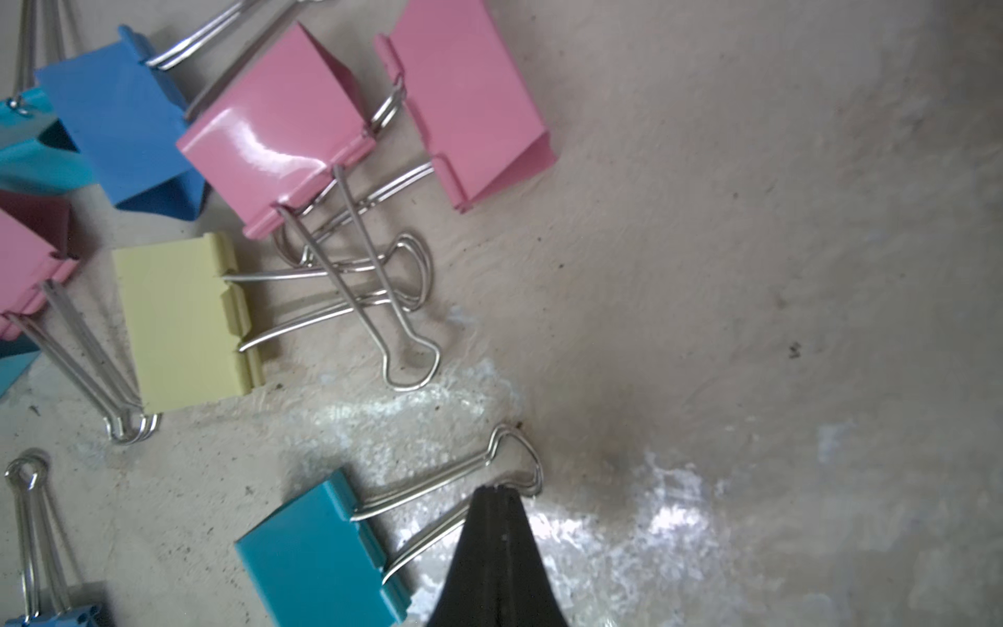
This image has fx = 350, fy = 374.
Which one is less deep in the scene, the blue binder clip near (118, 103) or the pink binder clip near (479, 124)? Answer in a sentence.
The pink binder clip is the nearer one.
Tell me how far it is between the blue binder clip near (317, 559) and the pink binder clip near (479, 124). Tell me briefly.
roughly 13.6 cm
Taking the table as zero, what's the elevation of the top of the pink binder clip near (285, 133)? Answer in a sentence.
Its top is 2.4 cm up.
